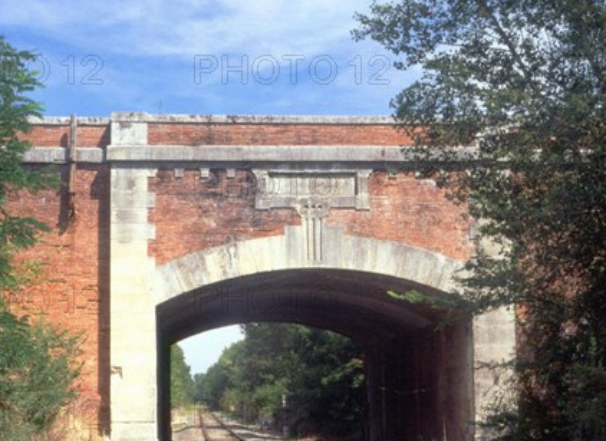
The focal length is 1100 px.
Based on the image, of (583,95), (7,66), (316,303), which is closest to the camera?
(583,95)

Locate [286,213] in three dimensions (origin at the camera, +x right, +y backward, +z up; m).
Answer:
(-0.32, -21.15, 0.14)

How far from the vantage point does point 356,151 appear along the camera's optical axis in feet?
68.8

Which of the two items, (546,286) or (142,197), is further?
(142,197)

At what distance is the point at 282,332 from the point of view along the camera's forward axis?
57.3 m

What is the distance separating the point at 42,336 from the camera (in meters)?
17.8

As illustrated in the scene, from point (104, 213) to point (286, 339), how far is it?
32.0 meters

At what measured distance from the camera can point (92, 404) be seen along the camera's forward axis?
20.5 metres

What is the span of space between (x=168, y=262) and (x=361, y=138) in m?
4.38

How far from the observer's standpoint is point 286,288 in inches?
988

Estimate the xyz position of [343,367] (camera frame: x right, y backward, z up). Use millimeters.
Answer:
(1401, -37479, -5018)

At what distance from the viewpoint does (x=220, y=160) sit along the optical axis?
68.8ft

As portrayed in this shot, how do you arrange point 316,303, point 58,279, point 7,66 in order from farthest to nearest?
point 316,303, point 58,279, point 7,66

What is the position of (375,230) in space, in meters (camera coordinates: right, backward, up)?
(1.40, -21.11, -0.19)

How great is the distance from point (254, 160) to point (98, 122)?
3156mm

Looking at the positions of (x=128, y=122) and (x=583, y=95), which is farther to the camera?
(x=128, y=122)

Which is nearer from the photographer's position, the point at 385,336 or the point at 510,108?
the point at 510,108

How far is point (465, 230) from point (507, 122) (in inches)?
310

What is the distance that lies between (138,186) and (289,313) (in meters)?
11.2

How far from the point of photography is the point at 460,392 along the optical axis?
21.7m

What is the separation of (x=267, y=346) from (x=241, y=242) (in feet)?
142

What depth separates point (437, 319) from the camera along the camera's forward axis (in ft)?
75.0

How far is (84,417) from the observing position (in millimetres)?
20269
